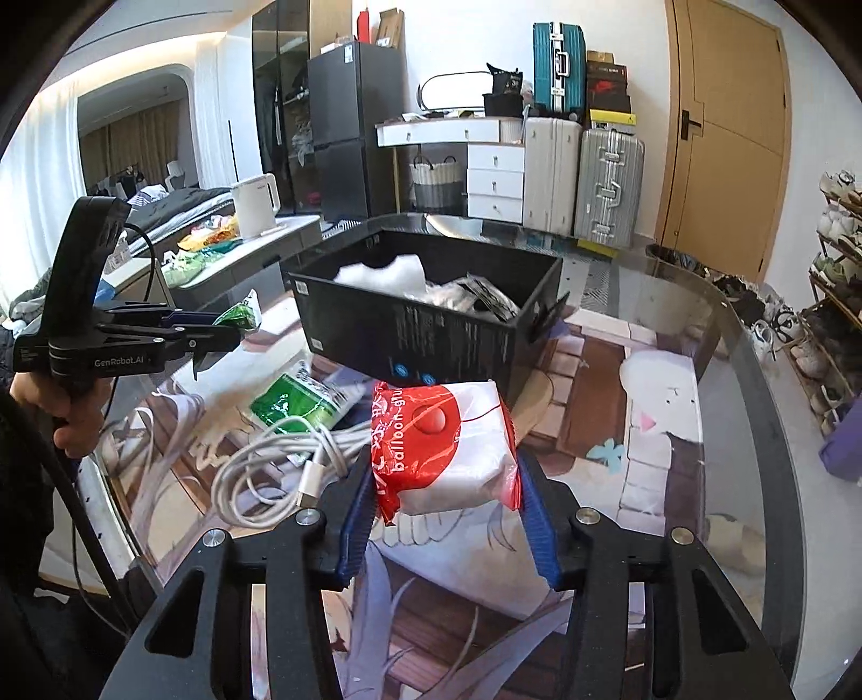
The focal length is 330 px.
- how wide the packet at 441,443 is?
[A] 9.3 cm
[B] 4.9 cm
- [B] 4.9 cm
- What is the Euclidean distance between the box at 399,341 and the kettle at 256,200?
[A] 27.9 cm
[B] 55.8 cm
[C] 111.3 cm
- [C] 111.3 cm
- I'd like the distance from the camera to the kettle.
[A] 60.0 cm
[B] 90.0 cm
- [B] 90.0 cm
